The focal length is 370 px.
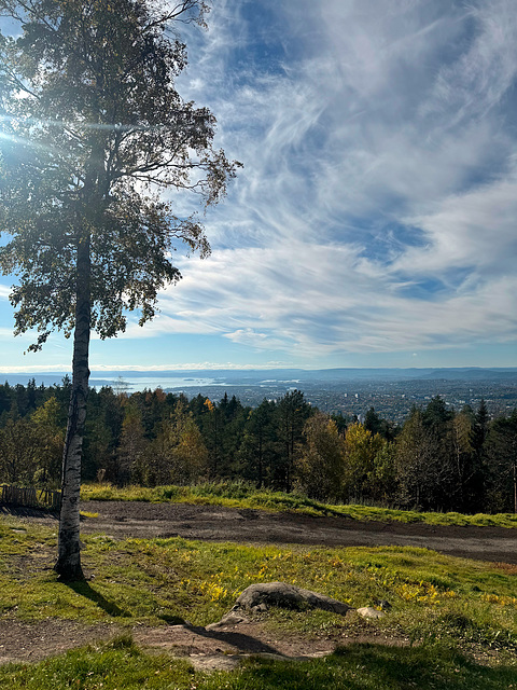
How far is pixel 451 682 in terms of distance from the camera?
19.1 feet

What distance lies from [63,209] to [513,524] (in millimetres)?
30412

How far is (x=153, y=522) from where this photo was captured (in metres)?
19.0

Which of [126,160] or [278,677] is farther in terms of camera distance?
[126,160]

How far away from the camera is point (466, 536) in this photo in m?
21.1

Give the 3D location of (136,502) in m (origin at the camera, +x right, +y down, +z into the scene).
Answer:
(-7.68, 9.91, 23.14)

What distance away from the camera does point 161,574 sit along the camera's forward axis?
1127 cm

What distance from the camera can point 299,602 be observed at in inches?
356

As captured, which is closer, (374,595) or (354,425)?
(374,595)

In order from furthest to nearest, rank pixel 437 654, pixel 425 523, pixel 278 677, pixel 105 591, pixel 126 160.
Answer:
1. pixel 425 523
2. pixel 126 160
3. pixel 105 591
4. pixel 437 654
5. pixel 278 677

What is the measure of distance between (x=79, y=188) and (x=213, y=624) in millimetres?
11881

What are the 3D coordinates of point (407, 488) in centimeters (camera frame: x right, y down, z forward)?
(1757, 1693, 4341)

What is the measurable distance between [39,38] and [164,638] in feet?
48.6

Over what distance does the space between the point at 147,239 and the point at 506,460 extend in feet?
176

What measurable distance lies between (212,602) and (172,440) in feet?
131

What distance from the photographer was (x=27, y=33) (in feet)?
32.4

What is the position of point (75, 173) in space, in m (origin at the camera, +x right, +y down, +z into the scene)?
(-5.18, -4.88, 10.46)

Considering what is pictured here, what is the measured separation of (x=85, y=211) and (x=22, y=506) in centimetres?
1684

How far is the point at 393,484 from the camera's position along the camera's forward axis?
170 ft

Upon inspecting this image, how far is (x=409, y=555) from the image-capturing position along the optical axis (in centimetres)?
1611

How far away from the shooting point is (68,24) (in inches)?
392

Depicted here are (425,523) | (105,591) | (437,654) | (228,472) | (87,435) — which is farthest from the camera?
(228,472)

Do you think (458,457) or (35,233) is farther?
(458,457)
